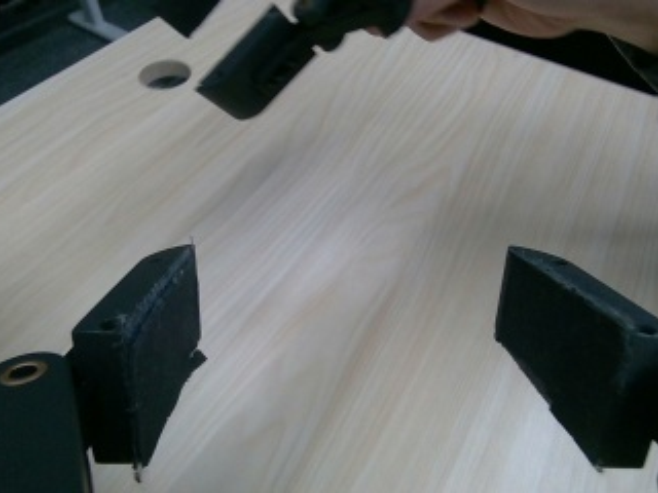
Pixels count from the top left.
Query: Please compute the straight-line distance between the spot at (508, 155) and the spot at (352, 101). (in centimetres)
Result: approx 14.6 centimetres
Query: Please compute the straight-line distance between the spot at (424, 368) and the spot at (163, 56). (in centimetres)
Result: approx 38.7 centimetres
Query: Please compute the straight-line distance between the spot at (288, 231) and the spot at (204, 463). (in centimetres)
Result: approx 16.0 centimetres
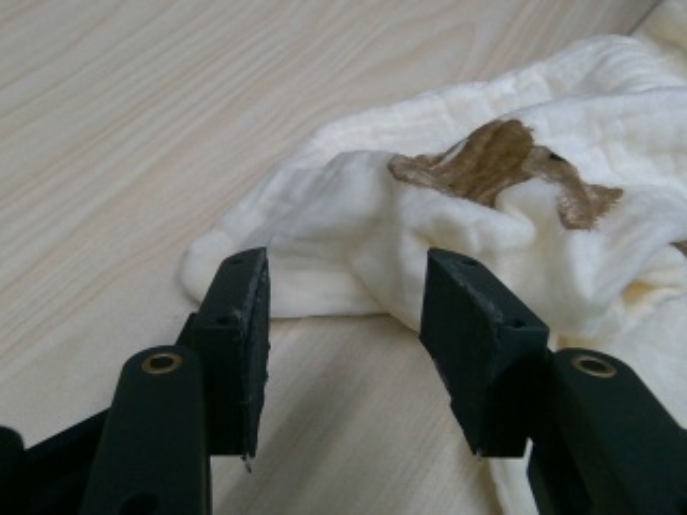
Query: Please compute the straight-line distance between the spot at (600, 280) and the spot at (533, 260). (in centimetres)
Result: approx 2.4 centimetres
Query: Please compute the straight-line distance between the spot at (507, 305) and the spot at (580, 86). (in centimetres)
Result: approx 16.0 centimetres
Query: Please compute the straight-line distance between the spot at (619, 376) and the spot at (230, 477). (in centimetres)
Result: approx 9.7 centimetres
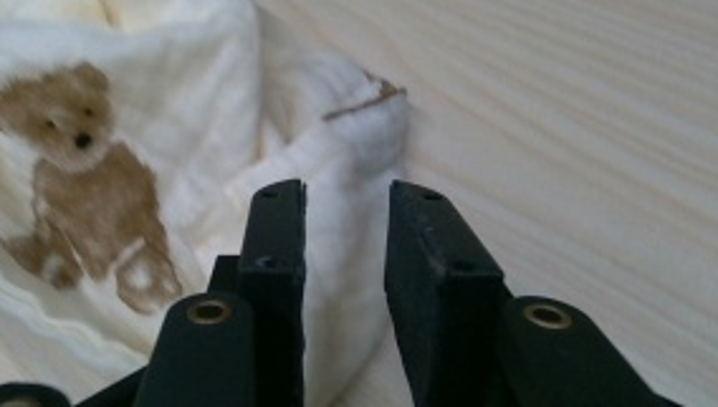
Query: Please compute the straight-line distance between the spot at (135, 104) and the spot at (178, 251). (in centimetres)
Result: approx 4.3 centimetres
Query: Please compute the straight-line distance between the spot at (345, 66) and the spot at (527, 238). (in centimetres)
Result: approx 8.0 centimetres
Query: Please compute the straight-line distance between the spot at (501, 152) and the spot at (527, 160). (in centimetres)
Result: approx 0.8 centimetres
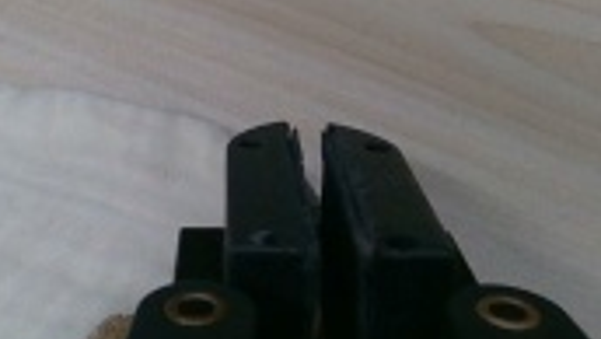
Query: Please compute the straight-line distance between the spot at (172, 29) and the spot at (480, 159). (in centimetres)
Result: approx 5.7 centimetres
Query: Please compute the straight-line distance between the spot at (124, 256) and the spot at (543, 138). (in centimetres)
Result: approx 6.7 centimetres
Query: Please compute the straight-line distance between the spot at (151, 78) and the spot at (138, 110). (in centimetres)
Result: approx 0.7 centimetres
